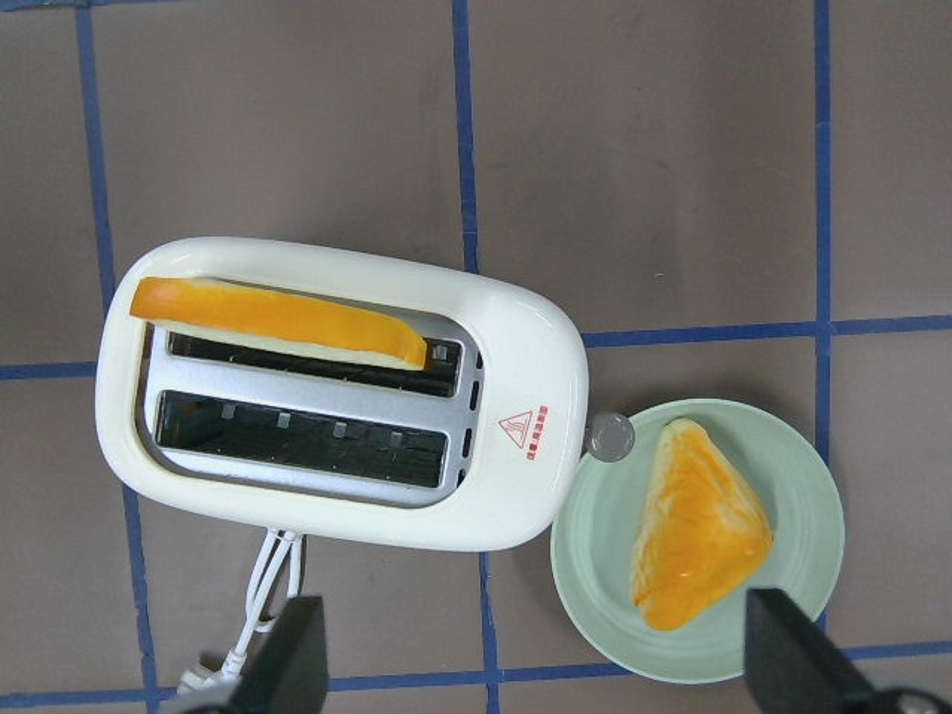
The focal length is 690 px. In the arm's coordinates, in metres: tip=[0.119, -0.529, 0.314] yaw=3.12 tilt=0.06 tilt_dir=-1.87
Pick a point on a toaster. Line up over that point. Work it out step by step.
Toaster: pixel (451, 454)
Going straight down, the gripper lands at: (501, 469)
Offset right in the picture ≈ -0.022 m
Offset up in the picture ≈ 0.007 m
Picture right, in the arm's axes = (cos(yaw), sin(yaw)) = (cos(3.12), sin(3.12)) = (-1.000, 0.022)
Picture up, in the arm's axes = (-sin(yaw), cos(yaw)) = (-0.022, -1.000)
Move = offset right * picture right + offset up * picture up = -0.022 * (-1.000, 0.022) + 0.007 * (-0.022, -1.000) = (0.022, -0.007) m
Goal = tip + move = (0.119, -0.529) + (0.022, -0.007) = (0.141, -0.536) m
Length of the move = sqrt(0.022^2 + (-0.007)^2) = 0.023 m
Lined up to begin with (within 0.02 m)? 0.023 >= 0.02, so no
